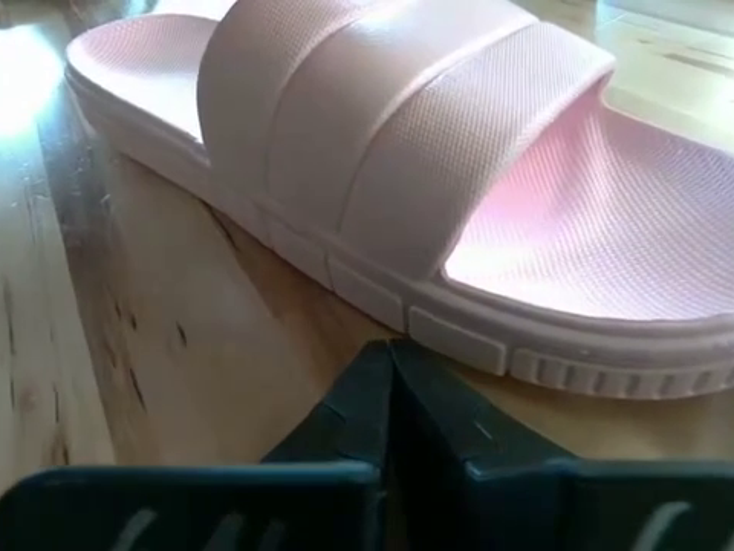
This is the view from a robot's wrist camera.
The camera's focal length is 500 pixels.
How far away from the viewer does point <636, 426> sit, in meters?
0.108 m
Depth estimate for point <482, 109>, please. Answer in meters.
0.102 m
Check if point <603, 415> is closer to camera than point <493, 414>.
no
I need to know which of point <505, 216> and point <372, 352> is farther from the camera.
point <505, 216>
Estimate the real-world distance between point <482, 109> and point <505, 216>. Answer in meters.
0.041 m
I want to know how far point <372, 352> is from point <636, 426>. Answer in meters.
0.060 m
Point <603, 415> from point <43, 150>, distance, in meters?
0.213 m
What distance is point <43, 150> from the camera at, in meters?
0.190 m
